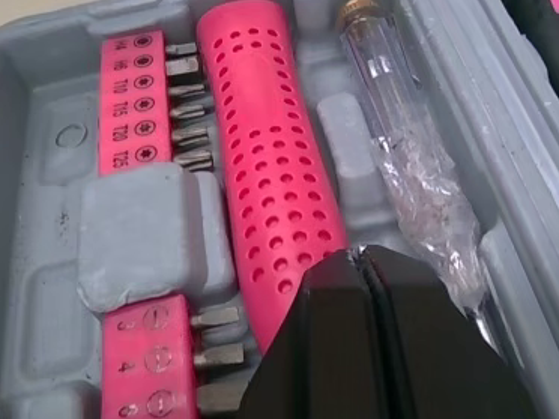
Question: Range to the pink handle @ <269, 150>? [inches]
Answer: 4.8in.

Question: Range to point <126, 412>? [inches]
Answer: 3.9in.

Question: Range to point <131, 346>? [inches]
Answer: 4.2in.

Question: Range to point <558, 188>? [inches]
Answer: 4.3in.

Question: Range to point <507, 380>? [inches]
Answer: 2.6in.

